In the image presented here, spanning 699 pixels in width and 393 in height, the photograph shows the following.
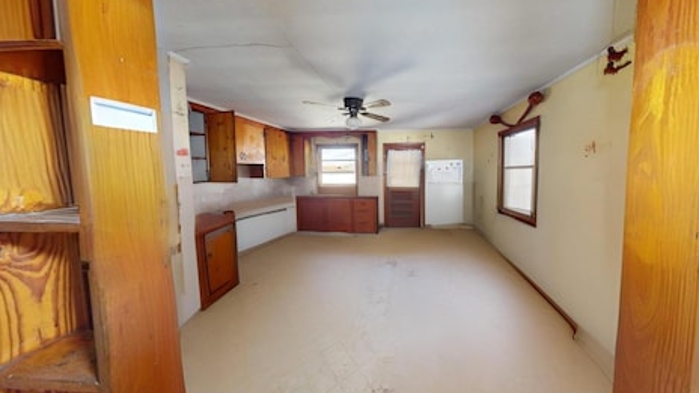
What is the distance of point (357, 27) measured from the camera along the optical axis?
4.57 feet

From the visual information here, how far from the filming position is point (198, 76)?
249 centimetres

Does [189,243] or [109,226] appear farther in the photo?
[189,243]

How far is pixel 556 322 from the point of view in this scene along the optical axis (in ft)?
6.59

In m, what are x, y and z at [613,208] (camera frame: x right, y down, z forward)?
(1.71, 0.07, 1.43)

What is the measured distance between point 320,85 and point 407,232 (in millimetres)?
3260

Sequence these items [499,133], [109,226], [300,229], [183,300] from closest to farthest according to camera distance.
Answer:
[109,226] → [183,300] → [499,133] → [300,229]

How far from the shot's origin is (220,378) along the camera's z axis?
1.97 m

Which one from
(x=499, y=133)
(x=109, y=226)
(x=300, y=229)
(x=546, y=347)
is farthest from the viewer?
(x=300, y=229)

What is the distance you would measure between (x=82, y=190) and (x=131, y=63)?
0.29 meters

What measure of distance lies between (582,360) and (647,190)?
1.92m

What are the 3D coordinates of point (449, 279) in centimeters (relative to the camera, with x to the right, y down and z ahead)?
(122, 92, 299)

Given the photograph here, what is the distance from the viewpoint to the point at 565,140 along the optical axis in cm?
194

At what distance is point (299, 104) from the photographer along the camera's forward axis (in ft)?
10.8

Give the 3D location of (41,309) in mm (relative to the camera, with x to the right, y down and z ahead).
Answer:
(-705, 260, 827)

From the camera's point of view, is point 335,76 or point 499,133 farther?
point 499,133

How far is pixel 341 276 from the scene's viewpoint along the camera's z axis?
11.1 ft

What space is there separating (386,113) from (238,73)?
1.96 metres

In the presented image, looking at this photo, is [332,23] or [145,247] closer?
[145,247]

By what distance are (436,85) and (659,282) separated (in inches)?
88.5

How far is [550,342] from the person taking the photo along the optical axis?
72.1 inches

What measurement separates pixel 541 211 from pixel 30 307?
10.1ft

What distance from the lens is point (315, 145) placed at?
5580mm
